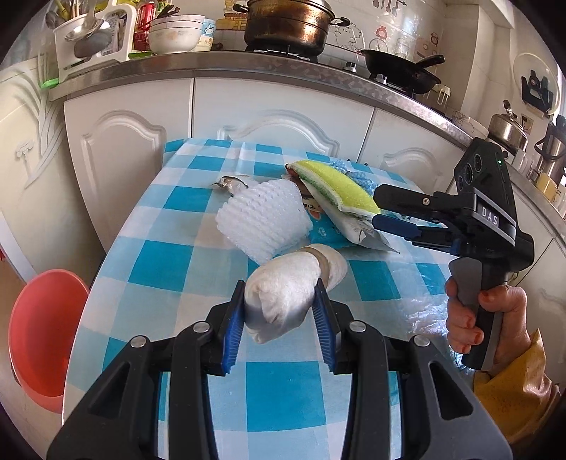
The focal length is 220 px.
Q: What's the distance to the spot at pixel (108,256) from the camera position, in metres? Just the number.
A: 0.173
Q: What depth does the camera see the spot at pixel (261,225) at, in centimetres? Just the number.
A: 19.1
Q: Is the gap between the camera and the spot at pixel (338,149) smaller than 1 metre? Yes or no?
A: yes
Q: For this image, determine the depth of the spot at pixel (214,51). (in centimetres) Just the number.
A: 29.5
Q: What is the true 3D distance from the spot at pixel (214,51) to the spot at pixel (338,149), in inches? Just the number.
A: 14.4
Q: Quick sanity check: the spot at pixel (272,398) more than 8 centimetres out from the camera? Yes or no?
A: yes
